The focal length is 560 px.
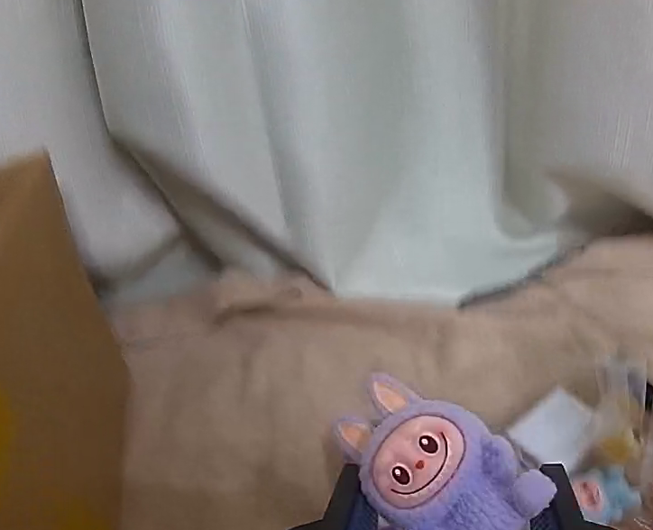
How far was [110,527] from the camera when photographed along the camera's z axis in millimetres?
252

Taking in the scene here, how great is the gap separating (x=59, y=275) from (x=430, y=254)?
260 mm

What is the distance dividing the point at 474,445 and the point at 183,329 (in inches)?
12.76

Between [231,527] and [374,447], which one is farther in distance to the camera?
[231,527]

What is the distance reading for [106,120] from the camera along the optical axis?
30.9 centimetres

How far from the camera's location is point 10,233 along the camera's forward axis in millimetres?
219

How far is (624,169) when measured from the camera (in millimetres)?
325

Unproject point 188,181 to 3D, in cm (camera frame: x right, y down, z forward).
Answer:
(-8.6, -5.2, 33.5)

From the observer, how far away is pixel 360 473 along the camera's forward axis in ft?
0.336

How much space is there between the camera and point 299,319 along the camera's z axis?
380 mm

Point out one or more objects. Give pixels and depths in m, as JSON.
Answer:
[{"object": "purple plush", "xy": [444, 484], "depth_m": 0.094}, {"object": "small blue toy", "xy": [611, 488], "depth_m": 0.222}, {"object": "white packet", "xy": [556, 421], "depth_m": 0.255}]

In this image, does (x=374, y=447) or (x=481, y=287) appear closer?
(x=374, y=447)

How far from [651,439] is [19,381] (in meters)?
0.306

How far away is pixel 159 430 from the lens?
31.9 cm

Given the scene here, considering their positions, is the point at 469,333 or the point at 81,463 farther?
the point at 469,333

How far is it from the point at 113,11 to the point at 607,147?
30.9 cm

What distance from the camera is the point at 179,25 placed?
279 mm

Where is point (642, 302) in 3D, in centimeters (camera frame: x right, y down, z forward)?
(22.2, 2.3, 34.6)
